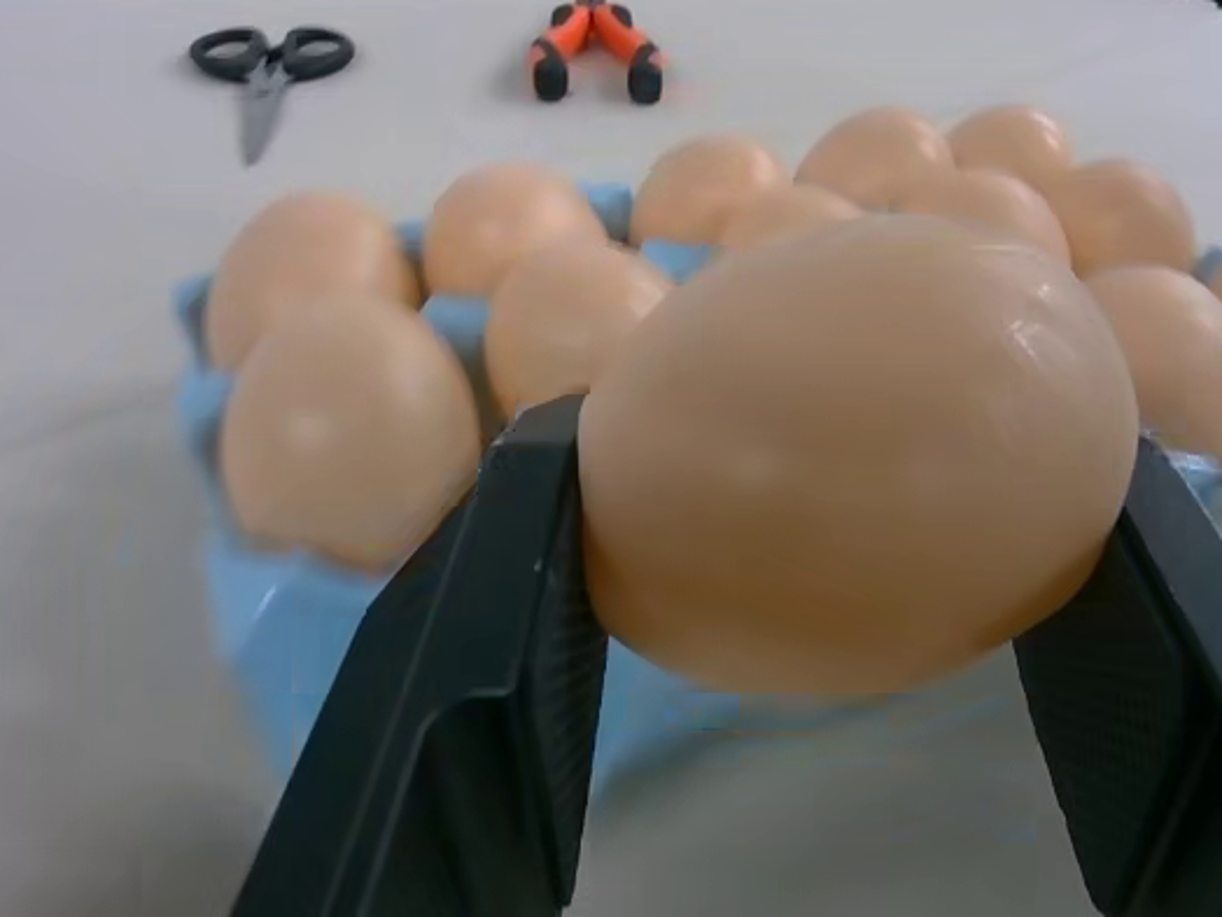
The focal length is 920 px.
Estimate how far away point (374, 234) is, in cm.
18.5
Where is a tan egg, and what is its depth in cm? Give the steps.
Pixel: (857, 449)
Endpoints: (580, 468), (1135, 442)
Size in pixels = √((1135 − 580)² + (468 − 442)²) = 556 px
True size ≈ 4.4 cm
Depth = focal length × true size ÷ size in pixels = 920 × 4.4 ÷ 556 = 7.3 cm
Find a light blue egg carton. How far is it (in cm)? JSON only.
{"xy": [285, 612], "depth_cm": 12.6}
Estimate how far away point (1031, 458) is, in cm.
6.7
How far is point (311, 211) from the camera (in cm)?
18.2
